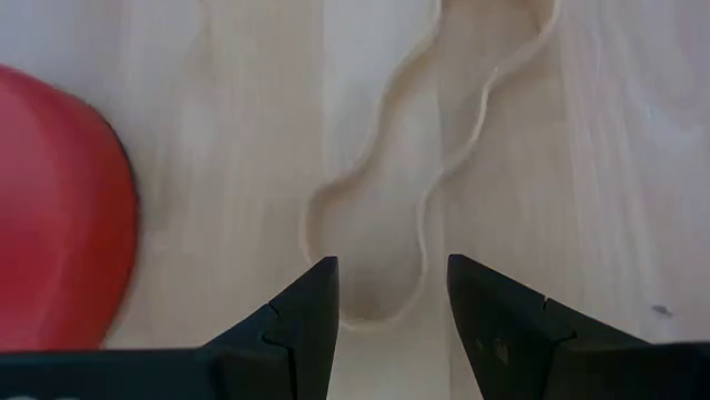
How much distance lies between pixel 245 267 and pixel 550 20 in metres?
0.158

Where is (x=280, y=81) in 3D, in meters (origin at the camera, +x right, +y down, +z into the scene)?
(-0.033, -0.052, 0.154)

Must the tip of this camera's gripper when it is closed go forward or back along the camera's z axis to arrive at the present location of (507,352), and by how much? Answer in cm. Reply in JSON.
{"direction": "back", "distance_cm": 3.7}

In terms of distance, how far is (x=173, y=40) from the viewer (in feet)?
0.540

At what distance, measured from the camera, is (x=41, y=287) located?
0.122 meters

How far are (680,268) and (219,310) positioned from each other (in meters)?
0.168

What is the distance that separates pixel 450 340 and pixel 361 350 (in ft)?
0.107

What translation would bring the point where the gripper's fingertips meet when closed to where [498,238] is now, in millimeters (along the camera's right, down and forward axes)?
(42, -6, 23)

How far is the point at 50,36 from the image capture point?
17.3 centimetres

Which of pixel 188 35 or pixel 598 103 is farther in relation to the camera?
pixel 188 35

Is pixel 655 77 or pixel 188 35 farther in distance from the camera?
pixel 188 35

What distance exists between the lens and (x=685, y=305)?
121 mm

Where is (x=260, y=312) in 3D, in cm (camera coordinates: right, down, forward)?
(-1.9, 2.1, 7.0)

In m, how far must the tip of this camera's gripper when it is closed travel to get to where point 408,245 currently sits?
0.028

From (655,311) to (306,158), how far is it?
0.137 m

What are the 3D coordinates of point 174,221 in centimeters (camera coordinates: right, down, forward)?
(-7.6, 0.7, 14.9)

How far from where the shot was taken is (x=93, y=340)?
0.437 feet

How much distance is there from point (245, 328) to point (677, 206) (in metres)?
0.150

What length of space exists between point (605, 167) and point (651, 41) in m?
0.055

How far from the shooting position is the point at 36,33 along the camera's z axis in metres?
0.174

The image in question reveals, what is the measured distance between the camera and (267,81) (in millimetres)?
155

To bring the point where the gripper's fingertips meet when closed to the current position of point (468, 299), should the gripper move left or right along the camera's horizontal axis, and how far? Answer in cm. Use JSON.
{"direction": "right", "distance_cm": 1.7}

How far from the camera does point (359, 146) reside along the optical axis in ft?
0.474

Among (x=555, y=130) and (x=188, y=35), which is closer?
(x=555, y=130)

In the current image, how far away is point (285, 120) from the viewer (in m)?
0.151
